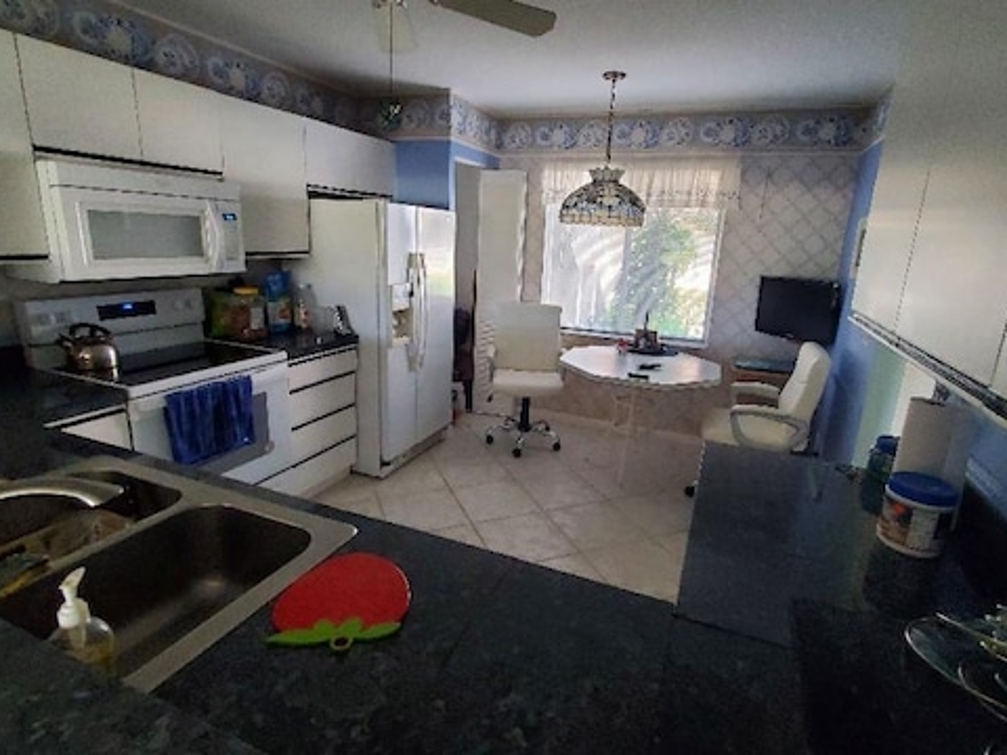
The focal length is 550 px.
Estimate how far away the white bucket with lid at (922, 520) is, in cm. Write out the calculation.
Edge pixels: (926, 474), (906, 555)
Physical size: about 17.4 cm
Size in the image = sqrt((926 - 906)^2 + (555 - 474)^2) = 83 px
Distance = focal length * physical size / size in the image = 550 * 17.4 / 83 = 115.3 cm
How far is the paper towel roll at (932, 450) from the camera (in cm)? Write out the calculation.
Edge pixels: (942, 400), (928, 475)
Physical size: about 17.2 cm
Size in the image = sqrt((942 - 928)^2 + (475 - 400)^2) = 76 px
Distance = focal length * physical size / size in the image = 550 * 17.2 / 76 = 124.5 cm
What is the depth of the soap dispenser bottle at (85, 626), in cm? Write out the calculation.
Edge pixels: (66, 575), (109, 671)
Physical size: about 13.5 cm
Size in the image = sqrt((109 - 66)^2 + (671 - 575)^2) = 105 px
Distance = focal length * physical size / size in the image = 550 * 13.5 / 105 = 70.7 cm
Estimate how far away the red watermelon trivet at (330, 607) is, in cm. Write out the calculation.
Edge pixels: (275, 601), (411, 601)
Physical size: about 22.3 cm
Size in the image = 411 - 275 = 136 px
Distance = focal length * physical size / size in the image = 550 * 22.3 / 136 = 90.2 cm
